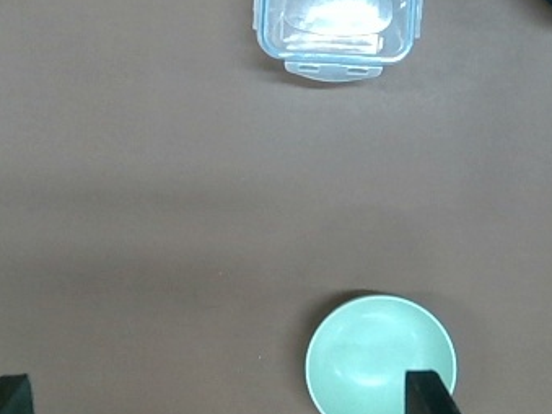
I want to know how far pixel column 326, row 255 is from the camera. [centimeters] It's roughly 61.5 centimeters from the lens.
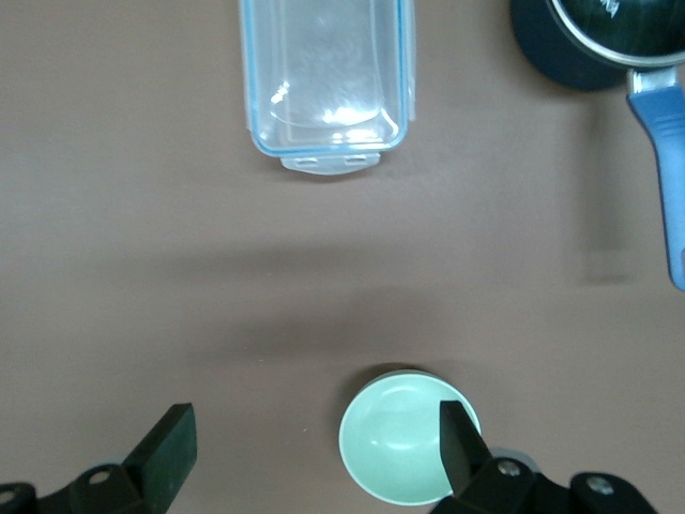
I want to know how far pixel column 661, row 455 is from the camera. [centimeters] It's roughly 43.3 centimeters from the lens.
